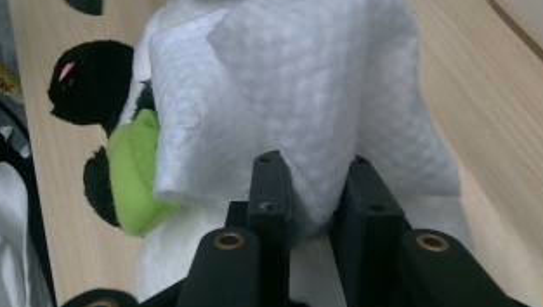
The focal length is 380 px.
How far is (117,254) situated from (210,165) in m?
0.164

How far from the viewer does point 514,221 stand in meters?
0.205

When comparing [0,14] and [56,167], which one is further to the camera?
[0,14]

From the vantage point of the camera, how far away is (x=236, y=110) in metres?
0.099

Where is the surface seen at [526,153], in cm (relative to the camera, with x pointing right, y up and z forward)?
(14.8, 0.0, 21.8)

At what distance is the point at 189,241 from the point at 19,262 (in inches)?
10.55

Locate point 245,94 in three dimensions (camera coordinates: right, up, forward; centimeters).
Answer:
(-0.6, 1.4, 9.1)

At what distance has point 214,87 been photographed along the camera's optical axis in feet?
0.318

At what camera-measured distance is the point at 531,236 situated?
0.200 meters

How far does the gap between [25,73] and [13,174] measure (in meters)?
0.116

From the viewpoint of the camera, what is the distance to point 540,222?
202 mm

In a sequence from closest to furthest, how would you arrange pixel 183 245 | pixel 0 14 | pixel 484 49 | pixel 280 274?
1. pixel 280 274
2. pixel 183 245
3. pixel 484 49
4. pixel 0 14

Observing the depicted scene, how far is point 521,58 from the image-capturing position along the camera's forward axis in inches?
9.57

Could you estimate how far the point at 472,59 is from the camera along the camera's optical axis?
248 millimetres

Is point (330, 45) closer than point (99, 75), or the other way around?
point (330, 45)

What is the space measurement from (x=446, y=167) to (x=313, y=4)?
0.243ft

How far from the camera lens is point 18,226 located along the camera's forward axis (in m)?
0.334

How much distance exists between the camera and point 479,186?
216 mm

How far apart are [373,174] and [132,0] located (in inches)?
12.19

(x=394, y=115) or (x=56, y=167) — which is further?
(x=56, y=167)

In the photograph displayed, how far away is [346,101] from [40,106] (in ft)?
0.937

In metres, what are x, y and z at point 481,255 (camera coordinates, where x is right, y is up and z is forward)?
(0.112, -0.055, 0.201)

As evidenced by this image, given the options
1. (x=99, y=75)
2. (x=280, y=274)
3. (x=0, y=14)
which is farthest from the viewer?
(x=0, y=14)
